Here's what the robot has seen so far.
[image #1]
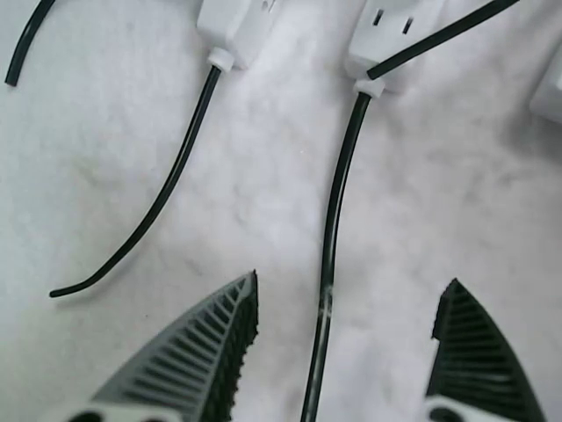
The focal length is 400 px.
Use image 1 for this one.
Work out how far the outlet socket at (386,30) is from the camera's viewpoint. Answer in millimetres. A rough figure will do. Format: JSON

{"estimate_mm": 141}

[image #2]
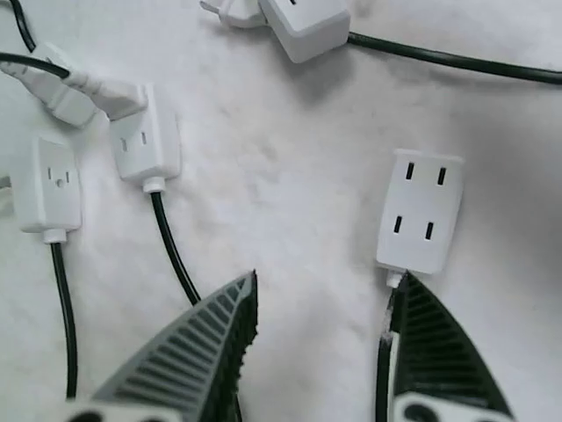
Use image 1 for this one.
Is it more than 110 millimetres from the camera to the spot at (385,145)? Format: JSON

{"estimate": true}

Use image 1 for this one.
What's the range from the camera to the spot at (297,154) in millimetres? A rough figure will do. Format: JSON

{"estimate_mm": 159}

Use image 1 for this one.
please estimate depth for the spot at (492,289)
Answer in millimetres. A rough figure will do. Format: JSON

{"estimate_mm": 141}

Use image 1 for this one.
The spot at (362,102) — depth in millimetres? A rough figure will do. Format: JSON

{"estimate_mm": 149}

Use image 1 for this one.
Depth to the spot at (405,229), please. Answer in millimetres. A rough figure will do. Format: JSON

{"estimate_mm": 148}

